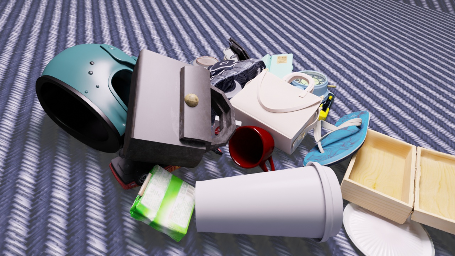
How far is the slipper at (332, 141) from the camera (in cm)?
75.2
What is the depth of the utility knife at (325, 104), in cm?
92.9
